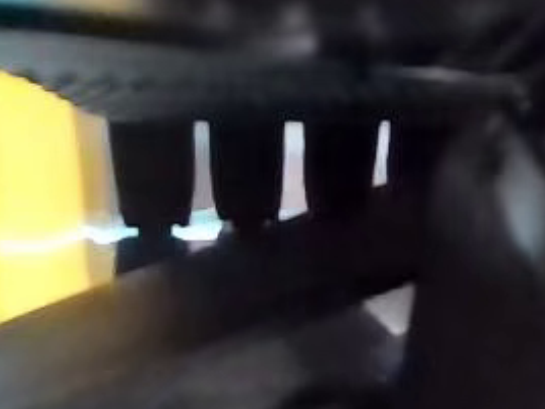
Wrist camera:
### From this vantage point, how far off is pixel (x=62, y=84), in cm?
6.7 cm

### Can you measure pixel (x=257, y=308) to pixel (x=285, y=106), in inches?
1.3 in

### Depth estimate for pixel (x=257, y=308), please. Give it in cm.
9.1 cm

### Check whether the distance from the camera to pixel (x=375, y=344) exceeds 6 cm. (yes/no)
Yes

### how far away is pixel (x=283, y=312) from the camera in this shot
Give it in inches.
3.5 in

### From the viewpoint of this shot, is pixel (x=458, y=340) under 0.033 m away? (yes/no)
No

